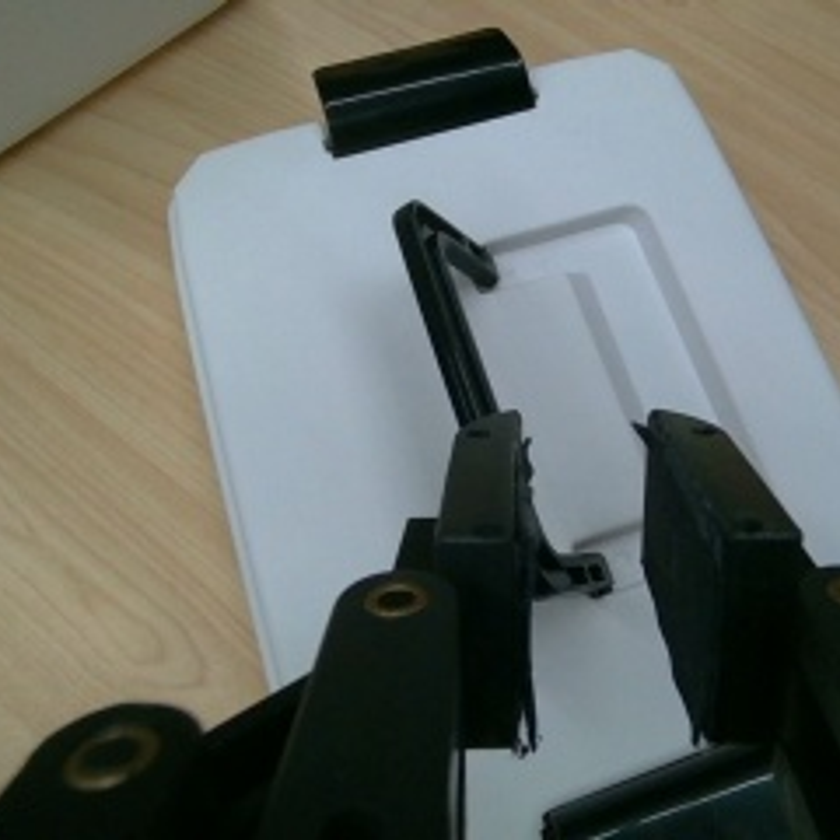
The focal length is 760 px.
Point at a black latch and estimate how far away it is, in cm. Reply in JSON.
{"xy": [428, 89], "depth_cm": 23.7}
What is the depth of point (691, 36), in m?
0.289
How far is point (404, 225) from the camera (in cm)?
18.8
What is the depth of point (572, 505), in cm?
21.0
